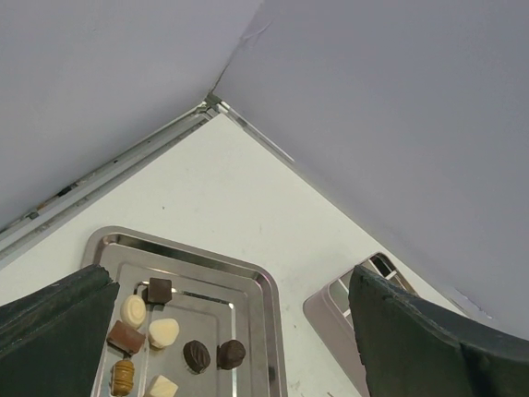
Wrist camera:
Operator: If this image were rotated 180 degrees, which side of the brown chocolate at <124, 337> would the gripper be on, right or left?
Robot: left
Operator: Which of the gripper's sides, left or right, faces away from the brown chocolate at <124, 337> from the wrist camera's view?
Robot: right
